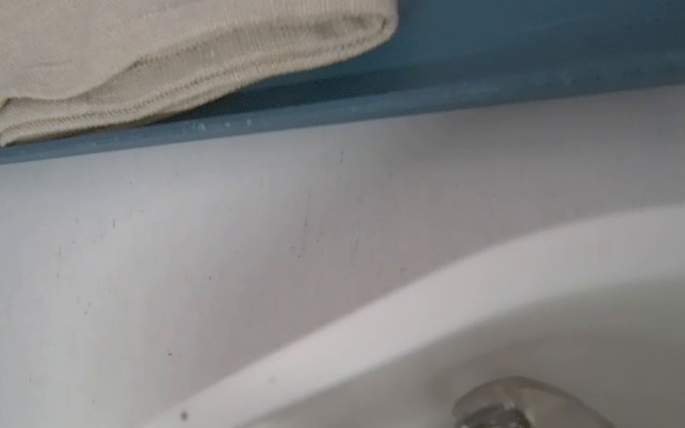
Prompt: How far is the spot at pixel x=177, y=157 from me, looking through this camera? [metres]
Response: The spot at pixel x=177, y=157 sits about 0.133 m away.

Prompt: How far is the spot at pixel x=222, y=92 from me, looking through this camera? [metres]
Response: The spot at pixel x=222, y=92 sits about 0.115 m away.

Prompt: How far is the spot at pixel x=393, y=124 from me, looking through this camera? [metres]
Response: The spot at pixel x=393, y=124 sits about 0.121 m away.

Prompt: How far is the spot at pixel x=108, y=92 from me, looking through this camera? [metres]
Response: The spot at pixel x=108, y=92 sits about 0.118 m away.

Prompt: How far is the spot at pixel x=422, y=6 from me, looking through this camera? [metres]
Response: The spot at pixel x=422, y=6 sits about 0.119 m away.

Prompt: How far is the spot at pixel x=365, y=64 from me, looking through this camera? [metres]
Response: The spot at pixel x=365, y=64 sits about 0.120 m away.

